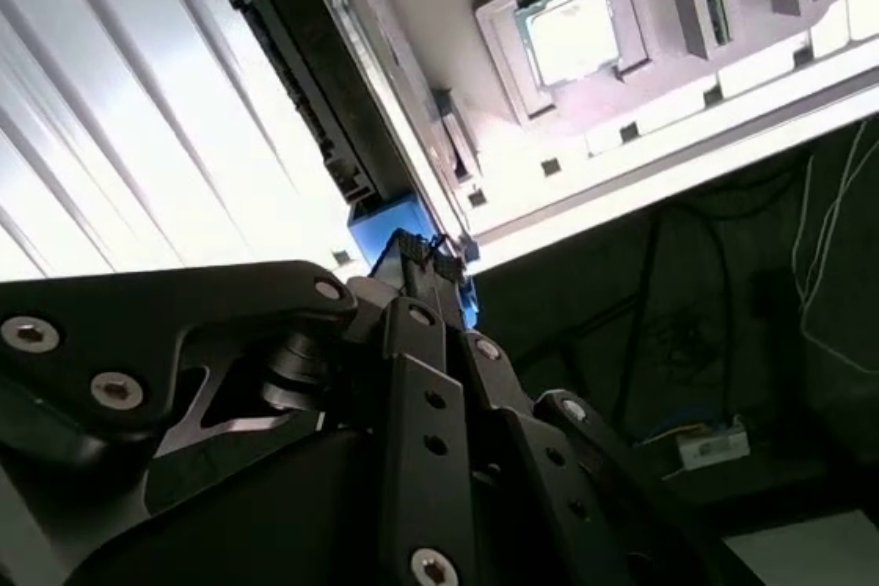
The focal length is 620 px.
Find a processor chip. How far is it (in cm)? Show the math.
Pixel: (567, 27)
Edge pixels: (526, 48), (611, 19)
Size in pixels = √((611 - 526)² + (48 - 19)²) = 90 px
Physical size ≈ 3.6 cm
Depth = focal length × physical size / size in pixels = 620 × 3.6 / 90 = 24.8 cm
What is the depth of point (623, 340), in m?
1.288
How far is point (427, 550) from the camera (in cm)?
6.7
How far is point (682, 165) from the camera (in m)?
0.307
